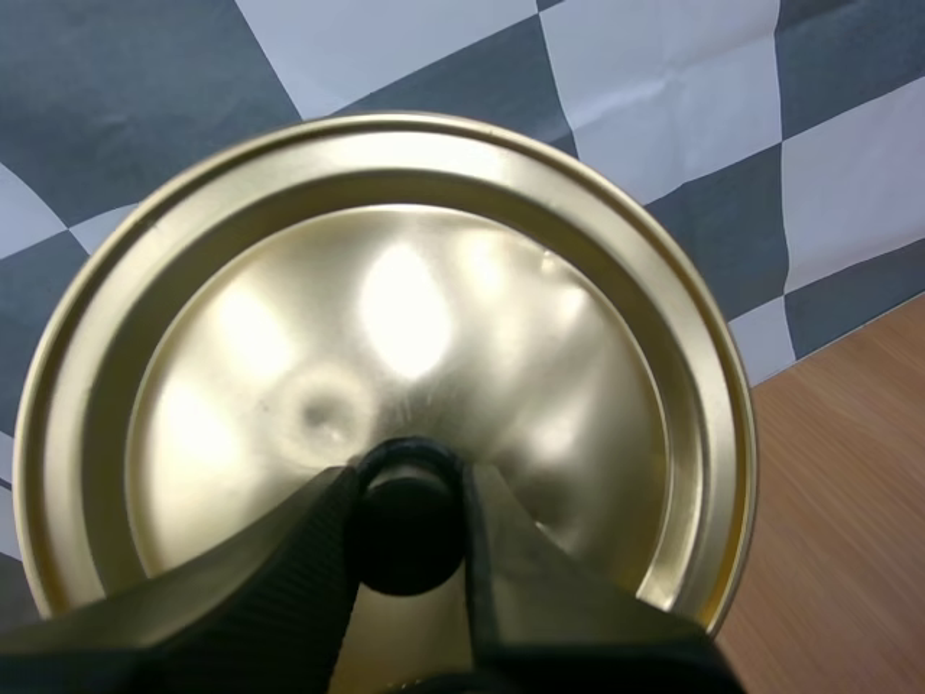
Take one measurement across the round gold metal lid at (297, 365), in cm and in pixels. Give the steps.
True span ≈ 17.9 cm
Endpoints: (35, 360), (742, 375)
Apparent span = √((742 - 35)² + (375 - 360)²) = 707 px
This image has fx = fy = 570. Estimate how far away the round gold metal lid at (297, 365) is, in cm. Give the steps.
Depth = focal length × true span / apparent span = 570 × 17.9 / 707 = 14.4 cm
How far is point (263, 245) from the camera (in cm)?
15.3
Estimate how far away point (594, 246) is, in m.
0.153
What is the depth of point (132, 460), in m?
0.150
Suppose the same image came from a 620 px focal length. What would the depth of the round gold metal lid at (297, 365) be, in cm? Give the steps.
Depth = focal length × true span / apparent span = 620 × 17.9 / 707 = 15.7 cm
